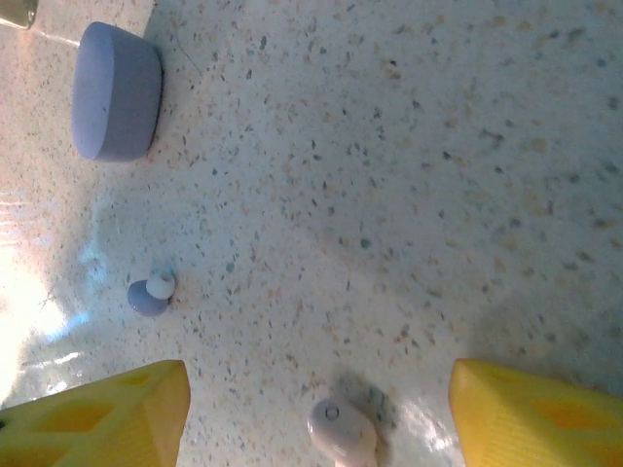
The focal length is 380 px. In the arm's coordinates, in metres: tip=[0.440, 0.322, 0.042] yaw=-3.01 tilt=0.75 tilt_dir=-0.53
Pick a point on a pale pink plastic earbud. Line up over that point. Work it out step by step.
Pale pink plastic earbud: pixel (343, 433)
Where the gripper would land: (370, 350)
Error right in the picture ≈ -0.003 m
Error up in the picture ≈ -0.022 m
Picture right, in the arm's axes = (cos(yaw), sin(yaw)) = (cos(-3.01), sin(-3.01)) = (-0.991, -0.131)
Picture up, in the arm's axes = (-sin(yaw), cos(yaw)) = (0.131, -0.991)
Move = error right · picture right + error up · picture up = -0.003 · (-0.991, -0.131) + (-0.022) · (0.131, -0.991) = (0.000, 0.022) m
New position = tip + move = (0.440, 0.322) + (0.000, 0.022) = (0.440, 0.344) m
Length of the move = √(0.000² + 0.022²) = 0.022 m
Already lined up (within 0.02 m)? 0.022 ≥ 0.02, so no
